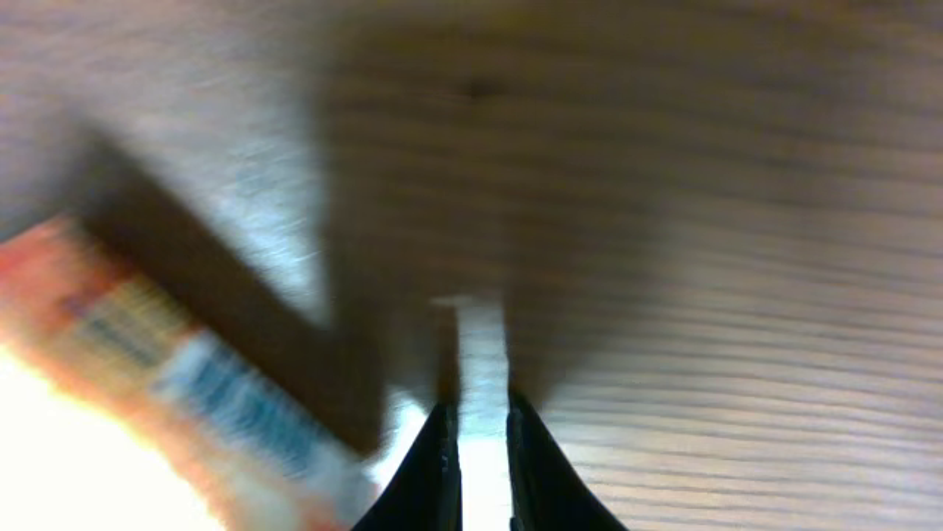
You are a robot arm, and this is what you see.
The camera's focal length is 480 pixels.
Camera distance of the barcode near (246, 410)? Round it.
The camera is 8 cm from the barcode near (246, 410).
